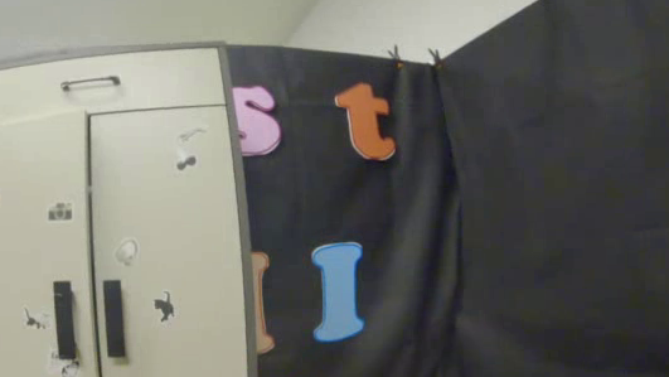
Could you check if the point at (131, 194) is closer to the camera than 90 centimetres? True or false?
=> true
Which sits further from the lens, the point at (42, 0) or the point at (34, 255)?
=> The point at (42, 0), by depth.
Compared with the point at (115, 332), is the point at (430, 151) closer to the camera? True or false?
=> false
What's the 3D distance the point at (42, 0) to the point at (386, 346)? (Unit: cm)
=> About 264.6 centimetres, straight-line.
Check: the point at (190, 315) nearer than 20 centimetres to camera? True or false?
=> false
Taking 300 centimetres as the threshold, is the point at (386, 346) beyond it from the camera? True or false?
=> false
